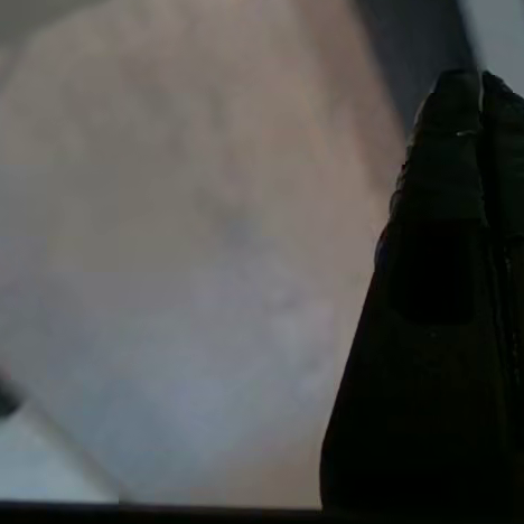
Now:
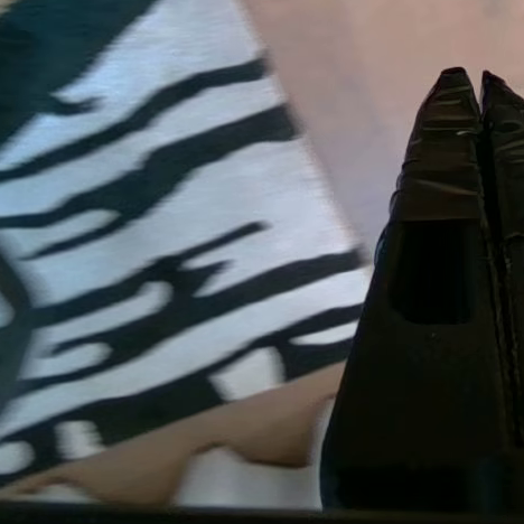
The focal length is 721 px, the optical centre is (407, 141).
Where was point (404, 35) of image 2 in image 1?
[130, 280]
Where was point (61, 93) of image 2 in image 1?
out of view
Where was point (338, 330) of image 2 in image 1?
out of view
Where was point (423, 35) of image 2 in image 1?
[154, 276]
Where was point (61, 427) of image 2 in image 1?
out of view
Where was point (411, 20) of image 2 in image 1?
[135, 264]
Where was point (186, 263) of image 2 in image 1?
out of view
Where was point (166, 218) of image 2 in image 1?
out of view
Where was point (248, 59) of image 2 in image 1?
out of view
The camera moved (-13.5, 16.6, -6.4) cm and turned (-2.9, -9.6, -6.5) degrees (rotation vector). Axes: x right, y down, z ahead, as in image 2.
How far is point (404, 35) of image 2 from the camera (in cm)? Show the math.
Same point in image 1: (130, 280)
Lens distortion: small
Corrected for the turn = (130, 280) rotated by (2.9, 9.6, 6.5) degrees = (252, 213)
Parallax in y = 213 − 35 = 178 px
Pixels from centre = 213 − 141 = 72 px
Depth = (focal length × move down − pixels from centre × move ahead) ÷ parallax = (721 × 16.6 − 72 × (-6.4)) ÷ 178 = (11968.6 − (-460.8)) ÷ 178 = 12429.4 ÷ 178 = 69.8 cm
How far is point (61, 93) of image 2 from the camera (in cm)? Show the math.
Same point in image 1: out of view, so can't triangulate
Depth by eye ≈ 65.2 cm
